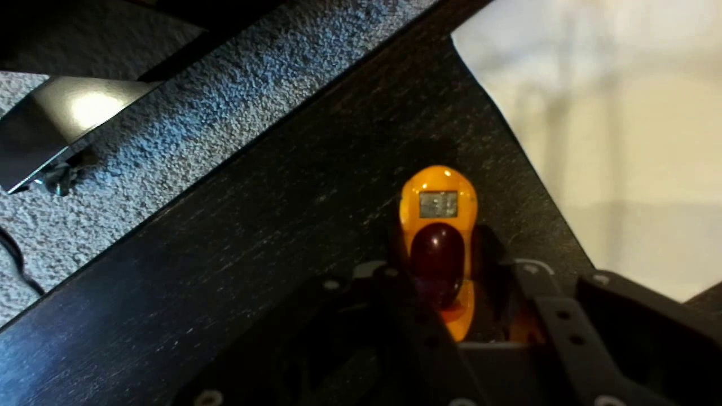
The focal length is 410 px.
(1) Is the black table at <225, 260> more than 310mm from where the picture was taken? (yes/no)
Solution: No
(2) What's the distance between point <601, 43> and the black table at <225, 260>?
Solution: 198mm
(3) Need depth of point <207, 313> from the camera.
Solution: Depth: 218mm.
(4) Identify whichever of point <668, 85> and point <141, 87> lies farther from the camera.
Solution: Point <141, 87>, by depth.
